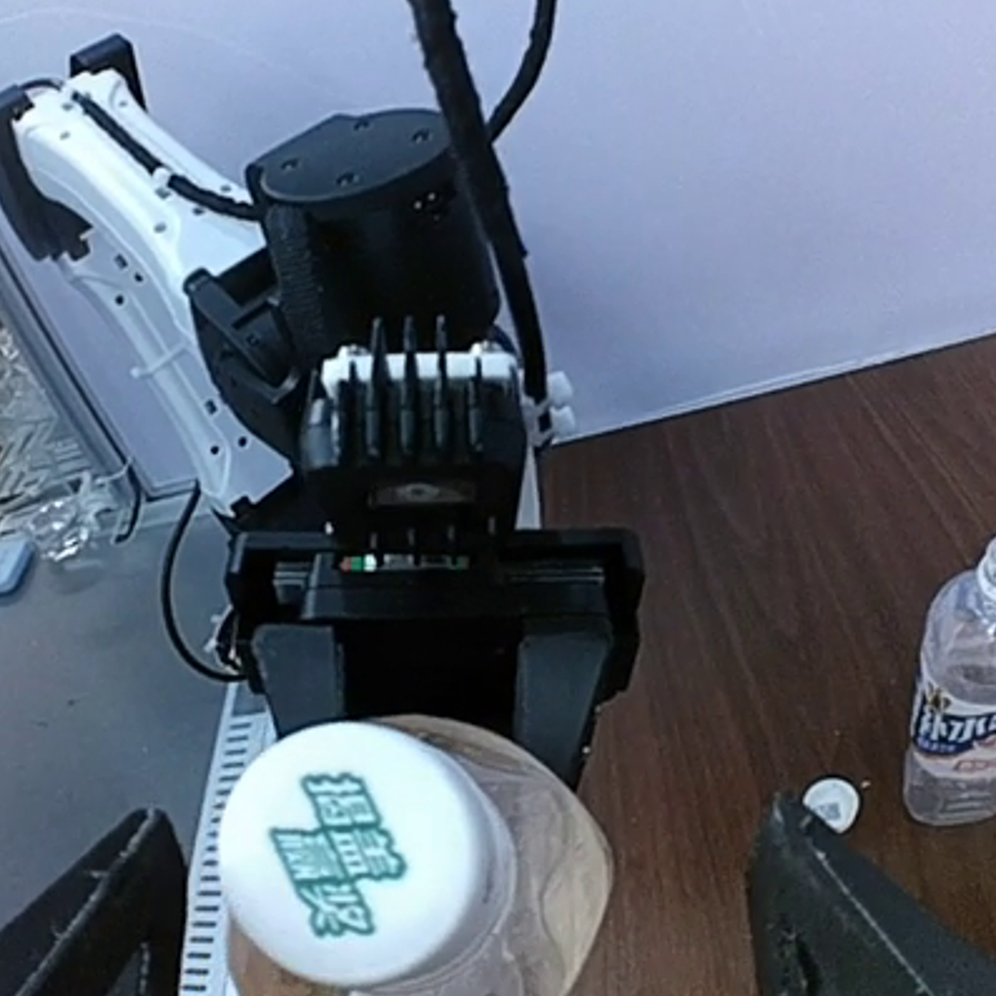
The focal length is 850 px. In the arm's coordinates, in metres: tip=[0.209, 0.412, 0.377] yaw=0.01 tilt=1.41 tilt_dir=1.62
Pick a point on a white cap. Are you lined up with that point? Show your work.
White cap: pixel (367, 856)
Where the gripper would land if lowered vertically: (468, 861)
Gap right in the picture ≈ -0.005 m
Gap up in the picture ≈ -0.007 m
Picture right, in the arm's axes = (cos(yaw), sin(yaw)) = (cos(0.01), sin(0.01)) = (1.000, 0.010)
Picture up, in the arm's axes = (-sin(yaw), cos(yaw)) = (-0.010, 1.000)
Move = gap right · picture right + gap up · picture up = -0.005 · (1.000, 0.010) + (-0.007) · (-0.010, 1.000) = (-0.005, -0.007) m
New position = tip + move = (0.209, 0.412) + (-0.005, -0.007) = (0.204, 0.405) m
Distance to move = √((-0.005)² + (-0.007)²) = 0.009 m
Lined up (within 0.02 m)? 0.009 < 0.02, so yes
